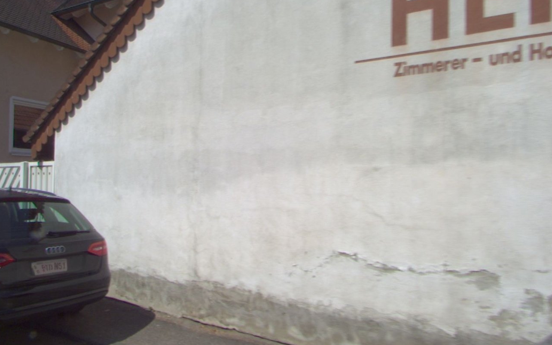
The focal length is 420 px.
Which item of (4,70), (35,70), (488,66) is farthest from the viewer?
(35,70)

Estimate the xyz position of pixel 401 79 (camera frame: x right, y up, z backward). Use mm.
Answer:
(1034, 737, -3554)

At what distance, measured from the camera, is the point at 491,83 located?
3.24 m

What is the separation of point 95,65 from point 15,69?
21.3 feet

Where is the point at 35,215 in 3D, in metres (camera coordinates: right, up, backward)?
(-2.78, -0.47, -4.70)

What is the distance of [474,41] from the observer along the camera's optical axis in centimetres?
330

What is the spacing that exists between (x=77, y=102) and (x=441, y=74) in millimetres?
4707

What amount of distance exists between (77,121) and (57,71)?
22.2 ft

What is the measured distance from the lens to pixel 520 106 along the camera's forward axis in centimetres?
314

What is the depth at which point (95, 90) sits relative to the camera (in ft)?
18.5

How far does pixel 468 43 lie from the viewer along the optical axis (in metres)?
3.32

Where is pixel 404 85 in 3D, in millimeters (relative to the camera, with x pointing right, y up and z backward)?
(1058, 692, -3551)

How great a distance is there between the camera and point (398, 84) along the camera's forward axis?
11.7 feet

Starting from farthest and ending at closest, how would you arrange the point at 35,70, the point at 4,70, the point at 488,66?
the point at 35,70 > the point at 4,70 > the point at 488,66

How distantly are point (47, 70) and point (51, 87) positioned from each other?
0.43 m

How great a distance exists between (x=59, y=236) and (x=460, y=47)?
12.8 feet

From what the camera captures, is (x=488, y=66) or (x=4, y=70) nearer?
(x=488, y=66)

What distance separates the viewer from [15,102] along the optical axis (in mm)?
10422

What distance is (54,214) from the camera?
506 centimetres

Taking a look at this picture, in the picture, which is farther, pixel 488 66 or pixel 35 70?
pixel 35 70

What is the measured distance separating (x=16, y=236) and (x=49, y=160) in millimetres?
2587

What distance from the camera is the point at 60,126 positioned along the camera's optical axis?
6.04 meters
